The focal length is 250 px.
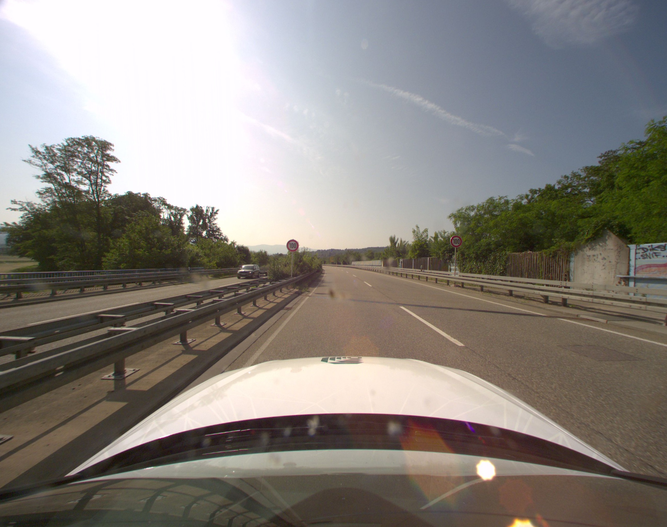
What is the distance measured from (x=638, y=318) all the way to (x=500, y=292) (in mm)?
5764

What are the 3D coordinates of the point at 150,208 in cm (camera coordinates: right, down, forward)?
(-5471, -1536, 7274)

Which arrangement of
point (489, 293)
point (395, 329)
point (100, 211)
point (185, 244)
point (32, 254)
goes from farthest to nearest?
point (32, 254)
point (100, 211)
point (185, 244)
point (489, 293)
point (395, 329)

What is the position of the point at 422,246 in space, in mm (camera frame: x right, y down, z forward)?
(10337, -1920, 30540)

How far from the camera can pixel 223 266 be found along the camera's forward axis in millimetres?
36606

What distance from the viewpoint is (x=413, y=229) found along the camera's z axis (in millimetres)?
31680

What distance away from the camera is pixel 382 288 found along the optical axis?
49.9 feet

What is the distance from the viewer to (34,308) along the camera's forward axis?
9.80 meters

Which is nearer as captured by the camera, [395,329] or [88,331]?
[88,331]

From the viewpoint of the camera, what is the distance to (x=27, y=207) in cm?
5986

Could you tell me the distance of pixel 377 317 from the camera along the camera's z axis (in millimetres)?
7130

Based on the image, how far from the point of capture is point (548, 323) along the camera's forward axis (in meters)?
6.25

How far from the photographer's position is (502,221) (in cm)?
1578

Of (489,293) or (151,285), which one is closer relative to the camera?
(489,293)

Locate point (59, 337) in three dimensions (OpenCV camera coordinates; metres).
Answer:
(-3.91, 1.05, 3.50)

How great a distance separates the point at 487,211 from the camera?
60.5ft

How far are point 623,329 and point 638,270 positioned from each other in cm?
508

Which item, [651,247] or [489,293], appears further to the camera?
[489,293]

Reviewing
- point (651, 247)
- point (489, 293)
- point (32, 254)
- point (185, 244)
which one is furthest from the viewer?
point (32, 254)

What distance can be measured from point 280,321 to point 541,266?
43.2 feet

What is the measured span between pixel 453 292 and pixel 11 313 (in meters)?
18.0

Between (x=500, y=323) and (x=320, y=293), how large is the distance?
889 centimetres

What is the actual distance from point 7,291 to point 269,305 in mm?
11223
